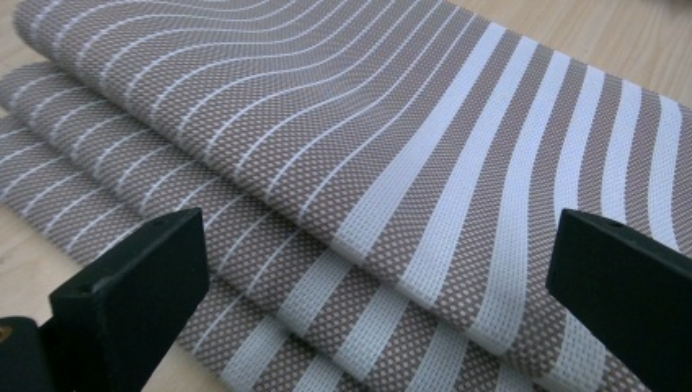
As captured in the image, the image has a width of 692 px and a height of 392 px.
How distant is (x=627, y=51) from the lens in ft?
0.80

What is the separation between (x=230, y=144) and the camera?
0.388 feet

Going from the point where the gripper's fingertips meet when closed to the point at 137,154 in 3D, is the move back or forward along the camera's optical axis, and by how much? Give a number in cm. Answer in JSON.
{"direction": "forward", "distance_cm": 2.0}

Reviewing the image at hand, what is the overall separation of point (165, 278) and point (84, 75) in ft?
0.38

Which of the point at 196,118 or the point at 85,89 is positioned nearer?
the point at 196,118

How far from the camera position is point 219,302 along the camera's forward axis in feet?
0.42

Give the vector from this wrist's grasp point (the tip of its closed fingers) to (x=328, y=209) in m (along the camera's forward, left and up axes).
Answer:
(-0.003, 0.015, 0.003)

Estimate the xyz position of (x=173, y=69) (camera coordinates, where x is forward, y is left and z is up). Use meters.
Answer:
(0.131, 0.064, 0.047)

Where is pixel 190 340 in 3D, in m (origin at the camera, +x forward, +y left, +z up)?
(0.124, 0.055, -0.051)

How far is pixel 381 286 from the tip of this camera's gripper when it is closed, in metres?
0.02

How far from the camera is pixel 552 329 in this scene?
0.295ft

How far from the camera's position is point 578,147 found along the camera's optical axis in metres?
0.18

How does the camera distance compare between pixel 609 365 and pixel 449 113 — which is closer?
pixel 609 365

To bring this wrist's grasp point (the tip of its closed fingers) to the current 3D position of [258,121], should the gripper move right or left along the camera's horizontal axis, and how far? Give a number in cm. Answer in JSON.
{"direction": "left", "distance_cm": 3.9}

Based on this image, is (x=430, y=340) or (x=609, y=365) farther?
(x=430, y=340)

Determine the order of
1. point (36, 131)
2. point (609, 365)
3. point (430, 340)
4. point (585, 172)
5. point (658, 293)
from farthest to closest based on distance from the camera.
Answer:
point (585, 172)
point (36, 131)
point (430, 340)
point (609, 365)
point (658, 293)

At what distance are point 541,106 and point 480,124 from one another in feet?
0.14

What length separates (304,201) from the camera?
11.1 centimetres

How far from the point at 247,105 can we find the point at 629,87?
0.22m

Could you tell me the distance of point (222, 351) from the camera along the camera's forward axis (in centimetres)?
12.2

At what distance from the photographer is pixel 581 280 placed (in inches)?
3.10

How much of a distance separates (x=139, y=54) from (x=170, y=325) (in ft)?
0.36

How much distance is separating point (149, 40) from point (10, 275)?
10.6 cm

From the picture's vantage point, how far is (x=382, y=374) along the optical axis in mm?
110

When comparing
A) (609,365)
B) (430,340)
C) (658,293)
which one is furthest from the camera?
(430,340)

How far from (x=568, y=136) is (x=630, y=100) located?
0.06 m

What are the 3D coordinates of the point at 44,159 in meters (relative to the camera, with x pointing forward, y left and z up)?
(0.149, 0.128, 0.016)
